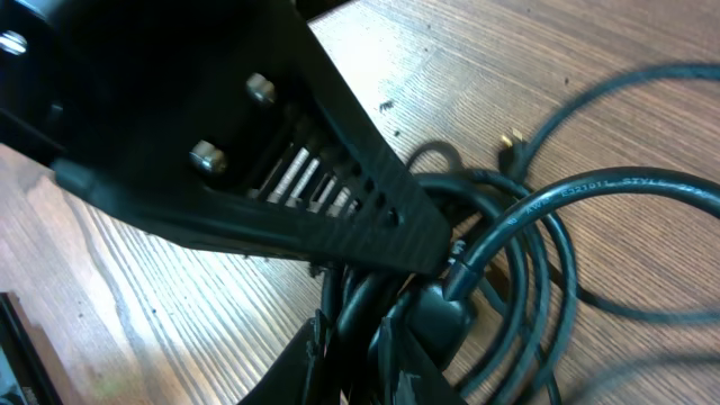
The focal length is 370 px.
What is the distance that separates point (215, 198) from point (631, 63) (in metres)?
0.268

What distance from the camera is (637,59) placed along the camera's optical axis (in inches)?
8.96

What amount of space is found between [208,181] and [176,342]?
28.6cm

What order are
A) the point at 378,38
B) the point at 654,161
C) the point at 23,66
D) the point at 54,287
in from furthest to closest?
the point at 54,287 > the point at 378,38 > the point at 654,161 > the point at 23,66

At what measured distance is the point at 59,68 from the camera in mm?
65

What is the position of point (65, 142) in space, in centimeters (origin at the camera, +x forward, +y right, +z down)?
(6.9, -5.5, -1.1)

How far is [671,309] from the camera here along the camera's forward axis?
20.0 centimetres

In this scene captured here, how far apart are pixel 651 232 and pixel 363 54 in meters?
0.231

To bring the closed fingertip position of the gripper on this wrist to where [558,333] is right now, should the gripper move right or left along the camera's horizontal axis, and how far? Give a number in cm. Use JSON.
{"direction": "right", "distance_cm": 11.9}

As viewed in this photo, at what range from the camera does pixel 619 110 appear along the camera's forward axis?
22.6cm

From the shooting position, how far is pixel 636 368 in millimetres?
200

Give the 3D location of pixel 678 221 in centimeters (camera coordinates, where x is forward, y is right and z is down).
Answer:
(20.6, 18.4, 1.1)

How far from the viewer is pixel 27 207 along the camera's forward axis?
0.407 m

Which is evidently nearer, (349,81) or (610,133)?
(610,133)

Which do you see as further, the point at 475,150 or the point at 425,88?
the point at 425,88

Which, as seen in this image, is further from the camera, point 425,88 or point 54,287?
point 54,287

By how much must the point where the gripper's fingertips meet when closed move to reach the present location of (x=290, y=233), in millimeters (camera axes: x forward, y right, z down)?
(-9, -15, -27)

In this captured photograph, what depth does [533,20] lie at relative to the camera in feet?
0.832

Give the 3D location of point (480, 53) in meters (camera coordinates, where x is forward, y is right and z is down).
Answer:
(0.262, 0.090, -0.107)

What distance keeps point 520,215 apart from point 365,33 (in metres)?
0.247

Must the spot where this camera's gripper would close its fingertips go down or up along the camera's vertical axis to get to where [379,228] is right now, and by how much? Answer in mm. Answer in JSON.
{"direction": "up", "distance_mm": 28}

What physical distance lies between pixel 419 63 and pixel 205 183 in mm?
237

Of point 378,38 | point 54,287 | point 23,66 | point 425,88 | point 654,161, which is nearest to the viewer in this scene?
point 23,66

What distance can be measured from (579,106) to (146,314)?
379 mm

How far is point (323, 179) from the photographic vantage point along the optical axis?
0.297 feet

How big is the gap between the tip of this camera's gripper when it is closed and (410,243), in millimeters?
28

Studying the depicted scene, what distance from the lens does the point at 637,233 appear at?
0.211 m
